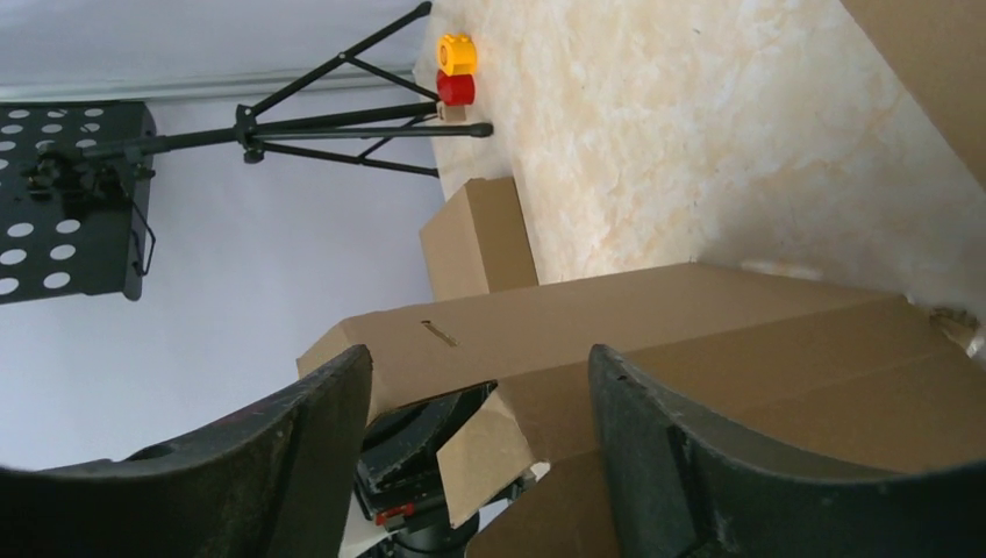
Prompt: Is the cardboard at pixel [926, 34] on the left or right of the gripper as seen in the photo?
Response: right

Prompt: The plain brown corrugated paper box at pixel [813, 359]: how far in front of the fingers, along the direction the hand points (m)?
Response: 0.015 m

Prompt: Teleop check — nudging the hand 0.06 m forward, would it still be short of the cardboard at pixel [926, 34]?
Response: yes

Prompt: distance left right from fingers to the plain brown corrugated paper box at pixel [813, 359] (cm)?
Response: 12.1 cm to the right

